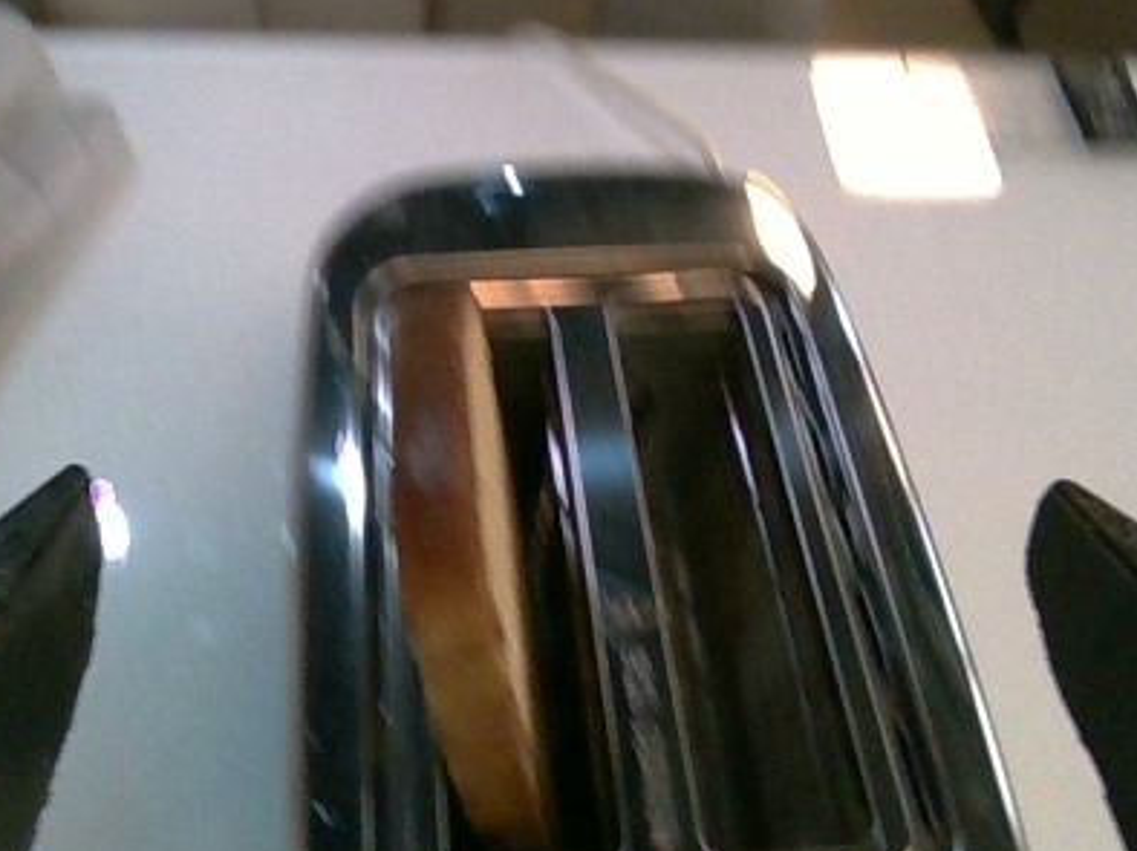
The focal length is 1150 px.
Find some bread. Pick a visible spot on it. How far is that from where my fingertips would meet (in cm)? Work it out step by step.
Where the fingertips would meet: pixel (560, 516), depth ≈ 10.0 cm
Bread: pixel (463, 563), depth ≈ 23.3 cm
Forward = object depth - fingertip depth = 23.3 - 10.0 = 13.3 cm
Right of the fingertips ≈ -0.9 cm
Down from the fingertips ≈ 3.9 cm
Total distance = √(forward² + right² + down²) = √(13.3² + (-0.9)² + 3.9²) = 13.9 cm
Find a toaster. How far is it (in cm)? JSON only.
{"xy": [341, 506], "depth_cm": 28.4}
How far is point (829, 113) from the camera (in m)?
0.667
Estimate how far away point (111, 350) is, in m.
0.542
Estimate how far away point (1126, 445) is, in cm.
53.0
